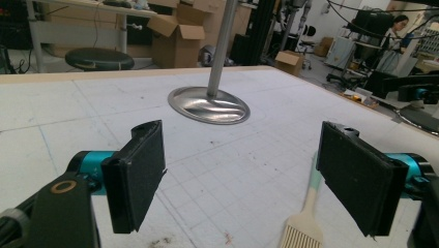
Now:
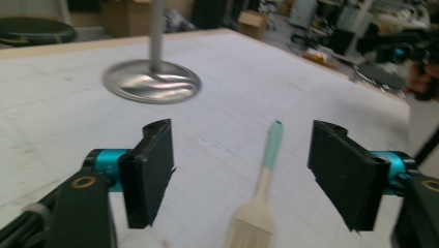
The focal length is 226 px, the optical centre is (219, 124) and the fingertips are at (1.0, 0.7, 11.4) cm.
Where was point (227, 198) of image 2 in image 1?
[278, 208]
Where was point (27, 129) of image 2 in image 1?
[117, 133]
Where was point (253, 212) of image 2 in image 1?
[302, 223]
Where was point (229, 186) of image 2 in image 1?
[279, 199]
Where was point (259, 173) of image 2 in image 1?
[306, 192]
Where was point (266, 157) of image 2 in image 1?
[311, 179]
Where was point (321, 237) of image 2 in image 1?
out of view
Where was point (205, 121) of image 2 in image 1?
[255, 142]
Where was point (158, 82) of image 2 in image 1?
[214, 106]
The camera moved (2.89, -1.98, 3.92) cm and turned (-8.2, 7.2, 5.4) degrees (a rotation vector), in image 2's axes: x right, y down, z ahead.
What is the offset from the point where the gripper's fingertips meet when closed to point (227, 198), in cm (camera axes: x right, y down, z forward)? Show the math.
Same point in image 1: (278, 208)
Lens distortion: small
Corrected for the turn = (278, 208) rotated by (8.2, -7.2, -5.4) degrees = (252, 167)
Disparity in y = 167 - 198 = -31 px
Pixels from centre = 167 - 124 = 43 px
Depth = (focal length * move down - pixels from centre * move ahead) / disparity = (226 * (-1.98) - 43 * 3.92) / (-31) = (-447.48 - 168.56) / (-31) = -616.04 / (-31) = 19.9 cm
Right of the camera = (x - centre x) * depth / focal length = (227 - 219) * 19.9 / 226 = 0.7 cm
Down from the camera = (y - centre y) * depth / focal length = (198 - 124) * 19.9 / 226 = 6.5 cm
Offset = (right, down, depth) - fingertips = (0.7, 6.5, 19.9) - (1.0, 0.7, 11.4) = (-0.3, 5.8, 8.5) cm
If I closed now, would that point be between the fingertips? no
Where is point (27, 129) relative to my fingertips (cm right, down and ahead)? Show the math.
Same point in image 1: (117, 133)
Lens distortion: small
Corrected for the turn = (117, 133) rotated by (8.2, -7.2, -5.4) degrees = (80, 112)
Disparity in x = 80 - 27 = 53 px
Pixels from centre = 80 - 219 = -139 px
Depth = (focal length * move right - pixels from centre * move ahead) / disparity = (226 * 2.89 - (-139) * 3.92) / 53 = (653.14 - (-544.88)) / 53 = 1198.02 / 53 = 22.6 cm
Right of the camera: about -19.5 cm
Down from the camera: about 0.6 cm
Offset = (right, down, depth) - fingertips = (-19.5, 0.6, 22.6) - (1.0, 0.7, 11.4) = (-20.5, -0.1, 11.2) cm
If I closed now, would that point be between the fingertips? no
